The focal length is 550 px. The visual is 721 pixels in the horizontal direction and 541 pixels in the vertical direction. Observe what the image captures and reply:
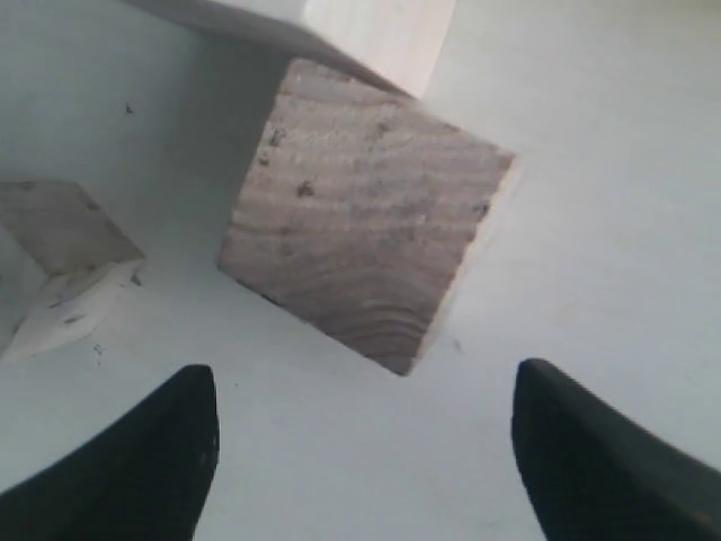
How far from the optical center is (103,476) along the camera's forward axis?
7.6 cm

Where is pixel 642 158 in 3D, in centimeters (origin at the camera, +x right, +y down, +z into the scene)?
(7.0, -2.2, 13.9)

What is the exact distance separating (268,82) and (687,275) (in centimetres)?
12.6

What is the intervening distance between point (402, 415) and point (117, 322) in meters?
0.11

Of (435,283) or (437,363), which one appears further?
(437,363)

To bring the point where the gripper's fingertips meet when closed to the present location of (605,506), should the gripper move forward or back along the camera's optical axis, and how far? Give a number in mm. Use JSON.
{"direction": "back", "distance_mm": 39}

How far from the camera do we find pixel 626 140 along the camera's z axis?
139 mm

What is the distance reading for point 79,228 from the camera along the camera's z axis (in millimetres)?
178

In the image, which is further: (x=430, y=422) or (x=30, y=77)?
(x=30, y=77)

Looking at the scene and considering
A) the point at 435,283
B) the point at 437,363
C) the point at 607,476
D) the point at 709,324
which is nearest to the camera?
the point at 607,476

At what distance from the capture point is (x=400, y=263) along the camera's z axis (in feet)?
0.35

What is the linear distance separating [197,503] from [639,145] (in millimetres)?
129

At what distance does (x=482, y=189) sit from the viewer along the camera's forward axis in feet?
0.33

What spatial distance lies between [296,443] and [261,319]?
0.04 m

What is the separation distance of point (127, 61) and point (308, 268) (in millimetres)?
115

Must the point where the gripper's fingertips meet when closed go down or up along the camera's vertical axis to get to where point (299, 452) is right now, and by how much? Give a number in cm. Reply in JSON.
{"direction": "down", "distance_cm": 3.3}

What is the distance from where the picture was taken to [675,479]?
0.07 m

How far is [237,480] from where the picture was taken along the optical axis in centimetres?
19.0

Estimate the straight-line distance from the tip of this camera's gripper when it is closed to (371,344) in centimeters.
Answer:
1.6

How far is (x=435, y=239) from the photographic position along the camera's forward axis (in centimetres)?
10.5

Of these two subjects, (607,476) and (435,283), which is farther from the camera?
(435,283)

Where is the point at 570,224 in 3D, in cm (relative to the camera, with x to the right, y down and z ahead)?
(5.6, -0.6, 14.6)

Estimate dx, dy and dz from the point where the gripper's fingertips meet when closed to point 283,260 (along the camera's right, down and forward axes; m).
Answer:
(-0.017, -0.031, -0.004)

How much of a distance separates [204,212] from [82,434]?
102 millimetres

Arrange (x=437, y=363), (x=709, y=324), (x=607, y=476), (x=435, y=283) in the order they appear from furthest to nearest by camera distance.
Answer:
(x=437, y=363) → (x=709, y=324) → (x=435, y=283) → (x=607, y=476)

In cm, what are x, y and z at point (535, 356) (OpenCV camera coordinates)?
(4.9, 3.0, 15.3)

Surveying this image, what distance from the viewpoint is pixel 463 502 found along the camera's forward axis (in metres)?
0.16
